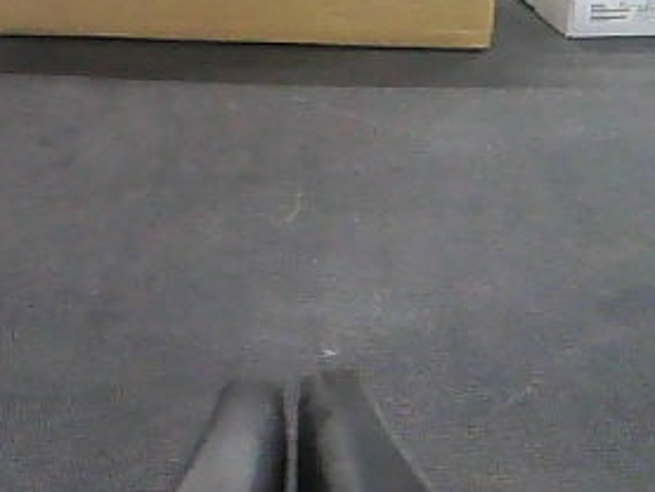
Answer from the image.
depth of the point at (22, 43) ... 40 in
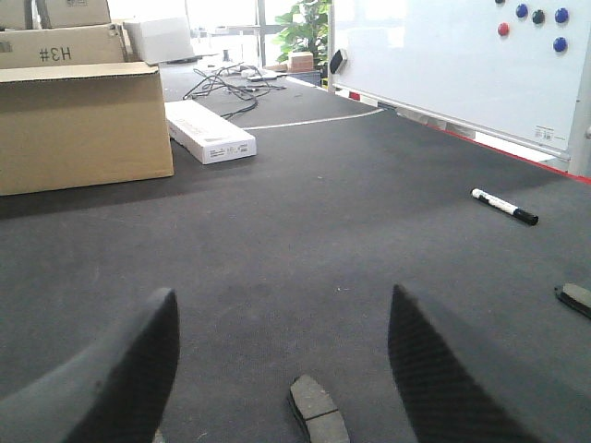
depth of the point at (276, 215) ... 32 in
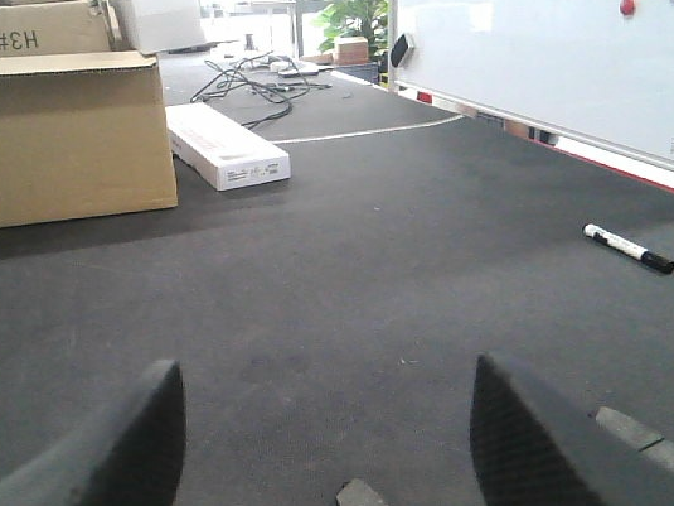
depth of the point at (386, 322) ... 26 in
